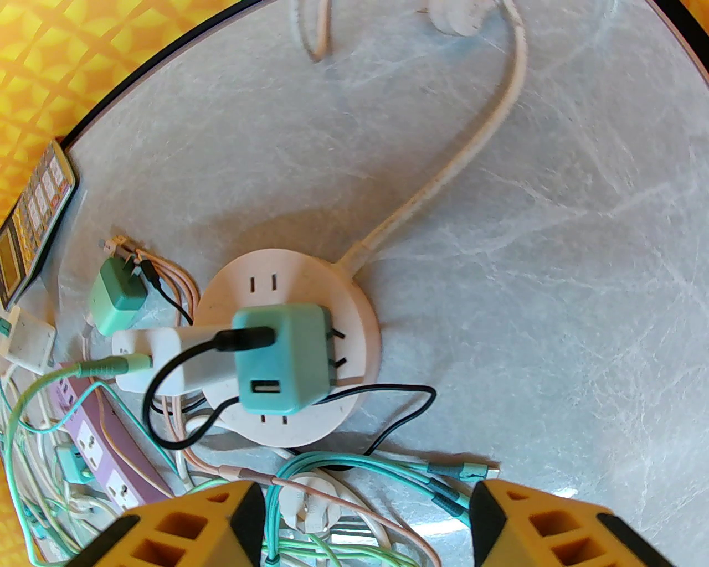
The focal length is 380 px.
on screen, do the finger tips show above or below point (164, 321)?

below

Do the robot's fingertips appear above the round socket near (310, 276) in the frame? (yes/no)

no

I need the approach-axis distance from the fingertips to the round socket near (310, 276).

10.2 centimetres

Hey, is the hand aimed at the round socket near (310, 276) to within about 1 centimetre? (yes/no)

no

